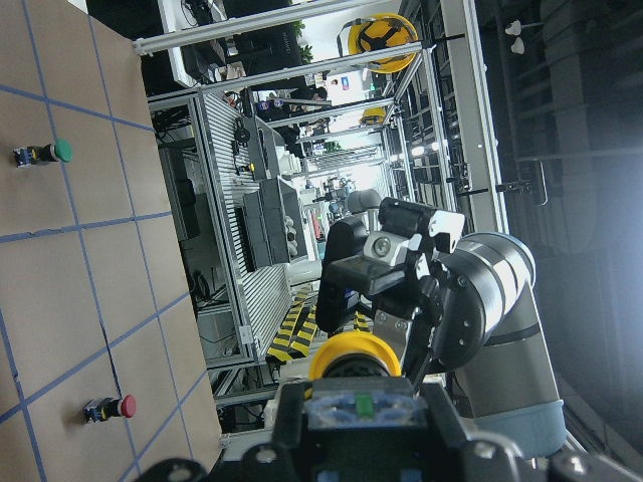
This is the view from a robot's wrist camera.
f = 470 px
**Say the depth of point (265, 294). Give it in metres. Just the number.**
2.489

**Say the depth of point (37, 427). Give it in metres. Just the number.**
0.696

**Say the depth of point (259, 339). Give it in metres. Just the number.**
2.183

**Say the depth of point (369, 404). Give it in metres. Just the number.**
0.136

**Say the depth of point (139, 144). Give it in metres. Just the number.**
1.229

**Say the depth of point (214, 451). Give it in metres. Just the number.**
1.368

